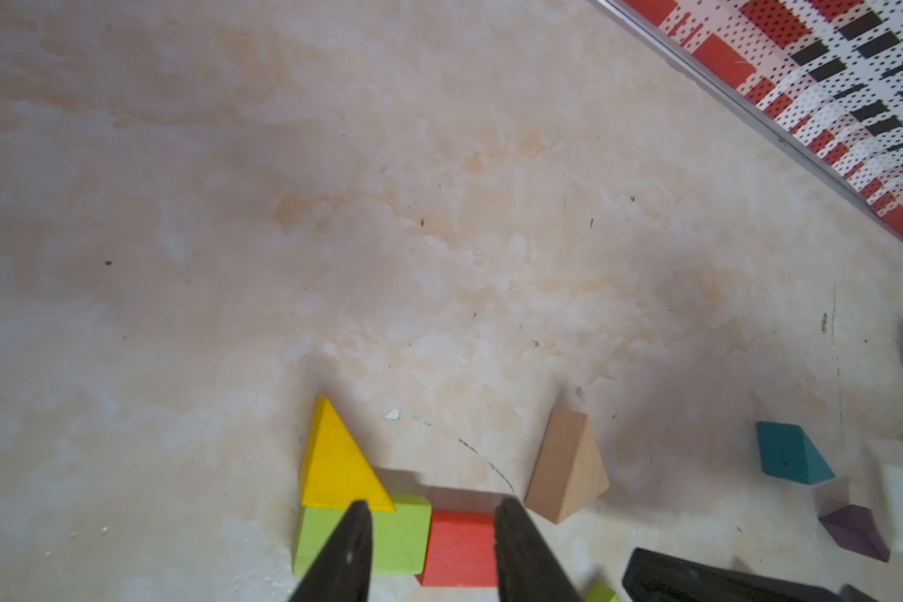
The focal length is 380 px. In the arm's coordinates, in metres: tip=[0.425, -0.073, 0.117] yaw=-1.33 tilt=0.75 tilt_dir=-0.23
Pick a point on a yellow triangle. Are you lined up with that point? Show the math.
Yellow triangle: pixel (338, 478)
Going straight down, the gripper lands at: (365, 465)
Offset right in the image ≈ -0.011 m
Offset up in the image ≈ -0.004 m
Image right, in the arm's axes = (cos(yaw), sin(yaw)) = (cos(-1.33), sin(-1.33)) = (0.238, -0.971)
Image up, in the arm's axes = (-sin(yaw), cos(yaw)) = (0.971, 0.238)
Move = offset right × image right + offset up × image up = -0.011 × (0.238, -0.971) + (-0.004) × (0.971, 0.238) = (-0.007, 0.010) m
Target = tip + move = (0.425, -0.073) + (-0.007, 0.010) = (0.418, -0.063) m
Length of the move = √((-0.007)² + 0.010²) = 0.012 m
Lined up (within 0.02 m)? 0.012 < 0.02, so yes
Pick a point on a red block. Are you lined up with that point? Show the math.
Red block: pixel (461, 557)
Going straight down, the gripper lands at: (365, 465)
Offset right in the image ≈ 0.052 m
Offset up in the image ≈ -0.048 m
Image right, in the arm's axes = (cos(yaw), sin(yaw)) = (cos(-1.33), sin(-1.33)) = (0.238, -0.971)
Image up, in the arm's axes = (-sin(yaw), cos(yaw)) = (0.971, 0.238)
Move = offset right × image right + offset up × image up = 0.052 × (0.238, -0.971) + (-0.048) × (0.971, 0.238) = (-0.034, -0.062) m
Target = tip + move = (0.425, -0.073) + (-0.034, -0.062) = (0.391, -0.135) m
Length of the move = √((-0.034)² + (-0.062)²) = 0.071 m
Lined up (within 0.02 m)? 0.071 ≥ 0.02, so no
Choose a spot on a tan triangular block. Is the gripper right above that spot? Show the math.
Tan triangular block: pixel (569, 481)
Going straight down, the gripper lands at: (365, 465)
Offset right in the image ≈ 0.114 m
Offset up in the image ≈ -0.018 m
Image right, in the arm's axes = (cos(yaw), sin(yaw)) = (cos(-1.33), sin(-1.33)) = (0.238, -0.971)
Image up, in the arm's axes = (-sin(yaw), cos(yaw)) = (0.971, 0.238)
Move = offset right × image right + offset up × image up = 0.114 × (0.238, -0.971) + (-0.018) × (0.971, 0.238) = (0.010, -0.115) m
Target = tip + move = (0.425, -0.073) + (0.010, -0.115) = (0.435, -0.188) m
Length of the move = √(0.010² + (-0.115)²) = 0.115 m
Lined up (within 0.02 m)? 0.115 ≥ 0.02, so no
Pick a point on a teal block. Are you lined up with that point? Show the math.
Teal block: pixel (792, 460)
Going straight down, the gripper lands at: (365, 465)
Offset right in the image ≈ 0.331 m
Offset up in the image ≈ -0.025 m
Image right, in the arm's axes = (cos(yaw), sin(yaw)) = (cos(-1.33), sin(-1.33)) = (0.238, -0.971)
Image up, in the arm's axes = (-sin(yaw), cos(yaw)) = (0.971, 0.238)
Move = offset right × image right + offset up × image up = 0.331 × (0.238, -0.971) + (-0.025) × (0.971, 0.238) = (0.055, -0.327) m
Target = tip + move = (0.425, -0.073) + (0.055, -0.327) = (0.480, -0.400) m
Length of the move = √(0.055² + (-0.327)²) = 0.332 m
Lined up (within 0.02 m)? 0.332 ≥ 0.02, so no
